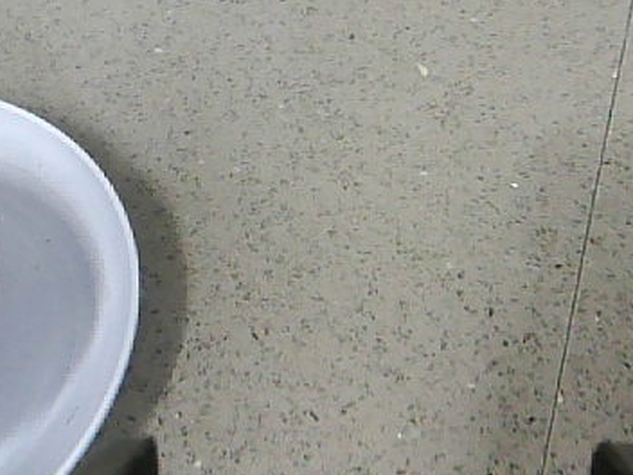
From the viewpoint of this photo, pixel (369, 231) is 38 centimeters away.
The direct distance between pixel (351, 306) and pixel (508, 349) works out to 7 centimeters.
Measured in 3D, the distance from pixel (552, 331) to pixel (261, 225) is 13 centimeters.
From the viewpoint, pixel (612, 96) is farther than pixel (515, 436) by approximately 9 centimeters.
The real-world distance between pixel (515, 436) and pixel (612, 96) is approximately 18 centimeters.
